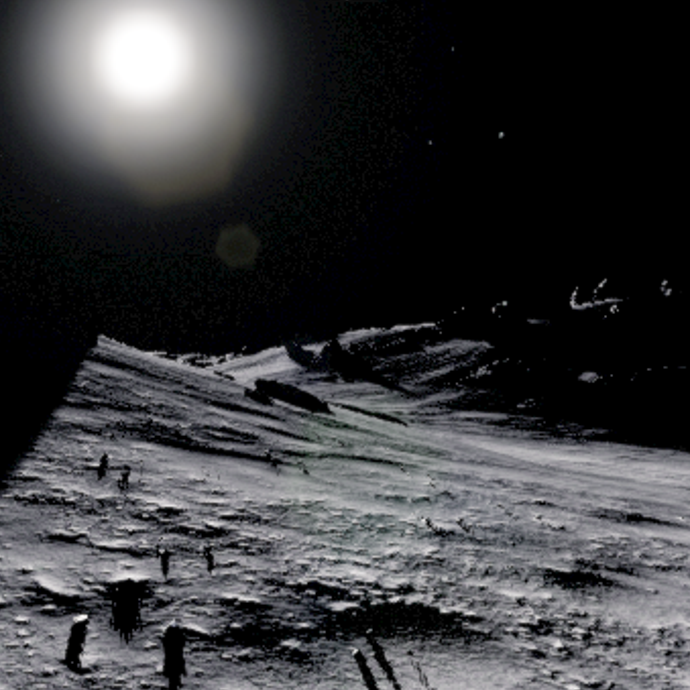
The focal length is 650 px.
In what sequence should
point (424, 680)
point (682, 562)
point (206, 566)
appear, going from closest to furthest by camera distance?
1. point (424, 680)
2. point (206, 566)
3. point (682, 562)

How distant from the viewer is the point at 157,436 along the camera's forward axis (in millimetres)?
5242

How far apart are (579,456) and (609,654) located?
27231 millimetres

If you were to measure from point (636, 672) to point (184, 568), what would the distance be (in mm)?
1477

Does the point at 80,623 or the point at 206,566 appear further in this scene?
the point at 206,566

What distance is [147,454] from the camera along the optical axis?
4.42 meters

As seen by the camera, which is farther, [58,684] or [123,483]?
[123,483]

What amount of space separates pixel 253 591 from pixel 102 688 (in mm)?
832

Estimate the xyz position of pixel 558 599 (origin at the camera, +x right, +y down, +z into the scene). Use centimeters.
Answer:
(84, 104, 285)

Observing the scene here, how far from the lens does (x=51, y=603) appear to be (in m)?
1.83

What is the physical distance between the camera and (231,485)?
392 cm

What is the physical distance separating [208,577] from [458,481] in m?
3.85

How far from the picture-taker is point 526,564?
3.34 metres

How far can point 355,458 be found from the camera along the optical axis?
6.06m

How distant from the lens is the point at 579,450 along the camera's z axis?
29.6m

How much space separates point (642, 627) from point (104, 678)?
205 centimetres

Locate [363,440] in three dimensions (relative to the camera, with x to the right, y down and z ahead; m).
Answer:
(0.16, 1.25, 8.38)

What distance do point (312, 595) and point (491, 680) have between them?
0.65 m

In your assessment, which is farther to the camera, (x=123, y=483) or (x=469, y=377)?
(x=469, y=377)

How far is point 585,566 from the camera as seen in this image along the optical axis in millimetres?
3521

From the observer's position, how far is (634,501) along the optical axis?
708 cm

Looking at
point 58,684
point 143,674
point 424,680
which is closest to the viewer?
point 58,684

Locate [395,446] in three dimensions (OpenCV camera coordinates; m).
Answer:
(0.59, 1.37, 8.77)
